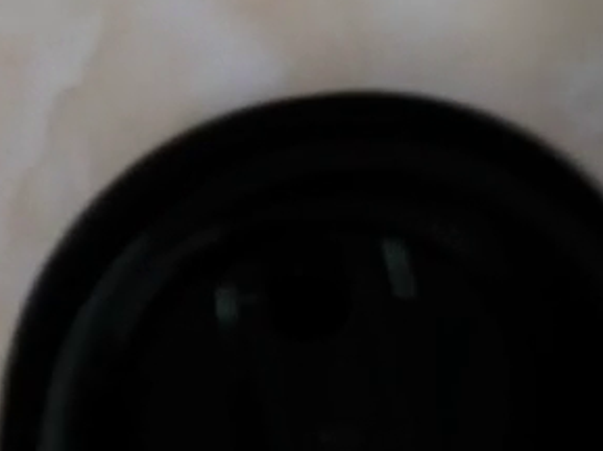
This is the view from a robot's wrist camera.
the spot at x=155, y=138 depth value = 147 millimeters
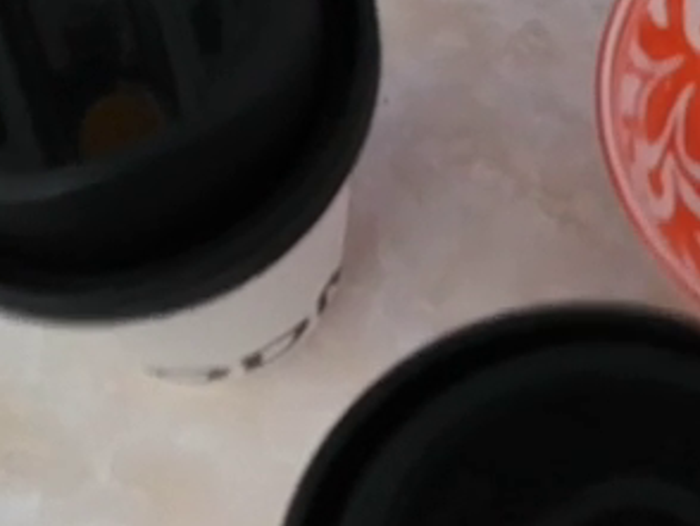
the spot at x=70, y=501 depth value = 277 millimeters
